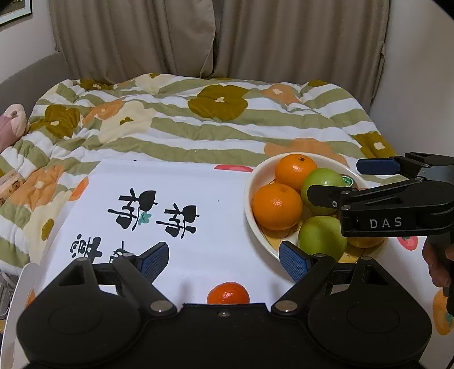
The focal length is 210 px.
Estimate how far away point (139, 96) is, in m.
0.862
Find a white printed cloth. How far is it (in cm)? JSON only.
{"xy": [170, 199], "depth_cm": 28.3}
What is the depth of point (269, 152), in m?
0.627
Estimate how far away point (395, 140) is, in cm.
84.2
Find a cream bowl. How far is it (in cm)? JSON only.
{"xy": [250, 199], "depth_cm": 24.3}
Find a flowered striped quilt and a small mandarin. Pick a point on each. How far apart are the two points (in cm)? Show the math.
Flowered striped quilt: pixel (199, 119), depth ≈ 77.2 cm
Small mandarin: pixel (228, 293), depth ≈ 17.1 cm
Offset in the image plane ≈ 39.4 cm
Depth offset = 77.2 - 17.1 = 60.1 cm
Straight-line distance = sqrt(offset in the image plane^2 + depth offset^2) = sqrt(39.4^2 + 60.1^2) = 71.9 cm
